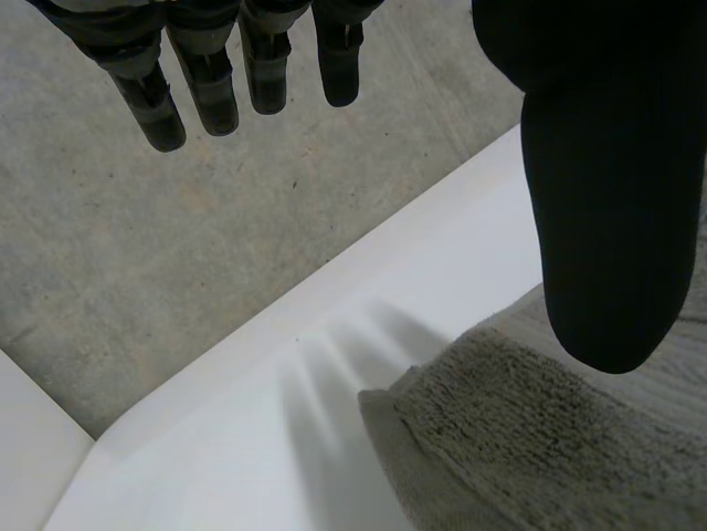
> please estimate depth for the spot at pixel (316, 207)
(Unit: cm) Roughly is fine.
53 cm.
> How far from the camera would you say the spot at pixel (234, 166) is in cm? Roughly is fine.
50 cm.
> Depth to the spot at pixel (188, 384), please. (Unit: cm) Roughly is fine.
44 cm.
> Depth to the spot at pixel (2, 363), please. (Unit: cm) Roughly is fine.
44 cm.
> Who is nearer to the camera, the spot at pixel (185, 428) or the spot at pixel (367, 172)?
The spot at pixel (185, 428).
> Let me know the depth of the spot at pixel (297, 382). (Unit: cm) Roughly is fine.
30 cm.
> Tell me how far it is between the spot at pixel (188, 384) and the spot at pixel (297, 382). (Unit: cm) Roughly is fine.
20 cm.
